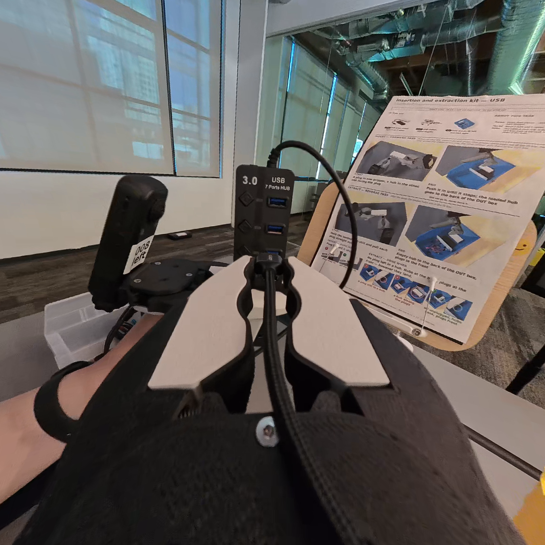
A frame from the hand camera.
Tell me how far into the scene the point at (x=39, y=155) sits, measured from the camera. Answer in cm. It's roughly 193.3 centimeters from the lens.
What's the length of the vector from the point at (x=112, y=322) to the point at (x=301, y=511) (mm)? approx 534 millimeters
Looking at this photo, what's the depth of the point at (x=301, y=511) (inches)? Around 1.6 inches.
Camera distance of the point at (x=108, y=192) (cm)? It's 235.9 centimeters away.
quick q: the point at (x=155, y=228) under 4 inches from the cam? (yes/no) no
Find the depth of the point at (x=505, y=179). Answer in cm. Roughly 34.5 centimeters.
